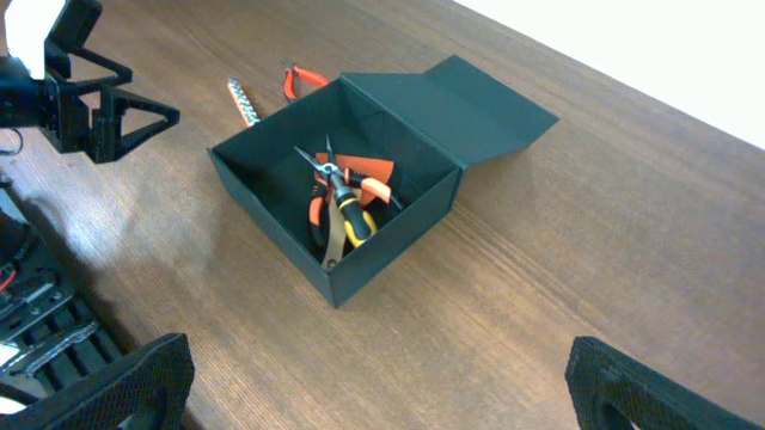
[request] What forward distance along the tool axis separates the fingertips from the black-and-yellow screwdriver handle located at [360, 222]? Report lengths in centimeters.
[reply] 29.6 centimetres
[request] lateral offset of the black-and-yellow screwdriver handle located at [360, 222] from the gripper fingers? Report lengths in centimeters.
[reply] left 2.2 centimetres
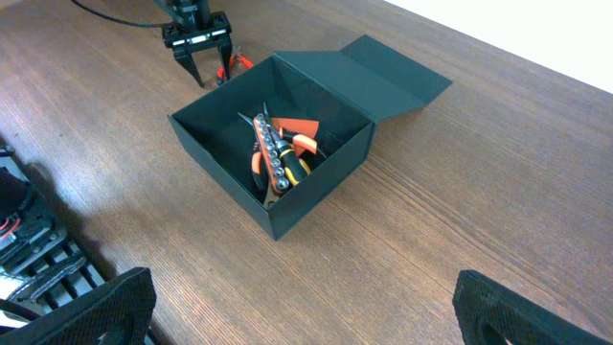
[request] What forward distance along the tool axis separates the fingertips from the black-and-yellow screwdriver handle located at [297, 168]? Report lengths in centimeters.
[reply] 29.5 centimetres
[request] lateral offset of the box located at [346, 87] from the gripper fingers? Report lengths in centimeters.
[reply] right 5.9 centimetres
